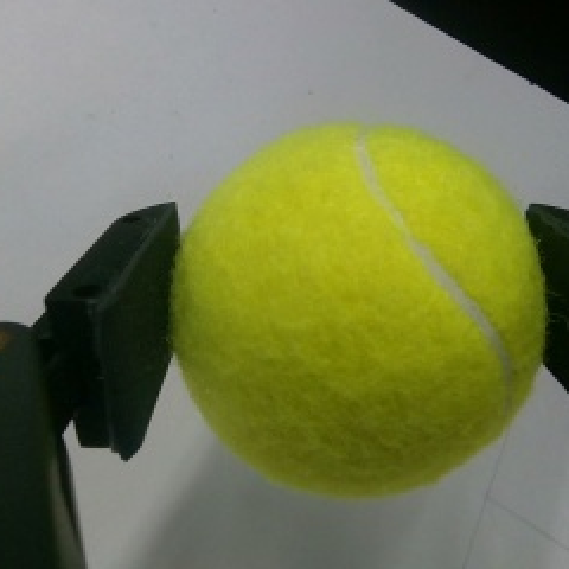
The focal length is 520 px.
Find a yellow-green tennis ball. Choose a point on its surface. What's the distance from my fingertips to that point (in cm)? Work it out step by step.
Where the fingertips would meet: pixel (339, 262), depth ≈ 10.8 cm
Yellow-green tennis ball: pixel (356, 297), depth ≈ 7.8 cm
Forward = object depth − fingertip depth = 7.8 − 10.8 = -3.0 cm
Right of the fingertips ≈ 0.1 cm
Down from the fingertips ≈ 0.7 cm
Total distance = √(forward² + right² + down²) = √((-3.0)² + 0.1² + 0.7²) = 3.1 cm
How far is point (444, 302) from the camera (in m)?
0.078
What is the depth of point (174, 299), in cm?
9.8
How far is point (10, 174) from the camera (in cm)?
19.8
